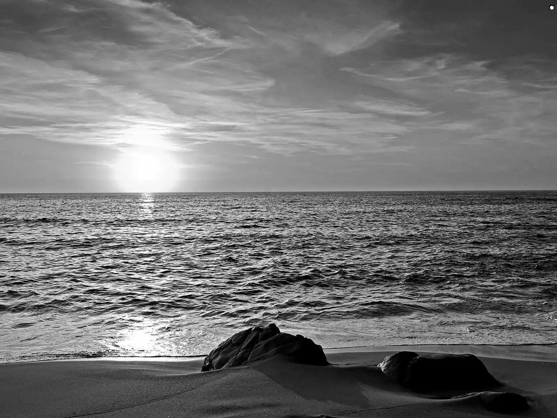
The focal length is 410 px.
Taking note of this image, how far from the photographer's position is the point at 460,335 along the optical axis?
8205 mm

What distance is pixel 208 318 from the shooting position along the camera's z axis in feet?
31.0

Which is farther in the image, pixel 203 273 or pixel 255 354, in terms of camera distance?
pixel 203 273

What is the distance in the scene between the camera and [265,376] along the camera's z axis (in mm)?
5124

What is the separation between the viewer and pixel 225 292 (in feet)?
39.4

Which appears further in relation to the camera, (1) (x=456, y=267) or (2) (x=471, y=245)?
(2) (x=471, y=245)

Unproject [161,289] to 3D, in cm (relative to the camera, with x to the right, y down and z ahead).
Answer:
(-355, 245, 1238)

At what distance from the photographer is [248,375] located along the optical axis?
5.15 meters

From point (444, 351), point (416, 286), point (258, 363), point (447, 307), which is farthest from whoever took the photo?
point (416, 286)

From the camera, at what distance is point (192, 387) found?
504 centimetres

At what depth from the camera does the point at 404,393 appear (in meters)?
4.95

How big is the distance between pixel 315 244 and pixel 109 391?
62.7 feet

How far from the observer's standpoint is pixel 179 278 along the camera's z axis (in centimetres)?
1418

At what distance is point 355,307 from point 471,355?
4.78 meters

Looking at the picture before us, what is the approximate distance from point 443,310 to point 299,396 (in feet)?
21.9

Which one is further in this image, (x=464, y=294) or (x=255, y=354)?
(x=464, y=294)

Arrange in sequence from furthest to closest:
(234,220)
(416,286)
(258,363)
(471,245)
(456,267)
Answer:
(234,220)
(471,245)
(456,267)
(416,286)
(258,363)

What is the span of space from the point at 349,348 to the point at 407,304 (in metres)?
3.91

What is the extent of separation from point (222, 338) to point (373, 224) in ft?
101

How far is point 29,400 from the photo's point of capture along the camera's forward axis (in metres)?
5.05

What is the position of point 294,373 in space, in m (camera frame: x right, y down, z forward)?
(0.21, 2.10, 5.23)

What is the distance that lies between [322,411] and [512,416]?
6.69 ft

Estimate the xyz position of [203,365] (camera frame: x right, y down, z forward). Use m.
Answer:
(-1.11, 2.32, 6.06)
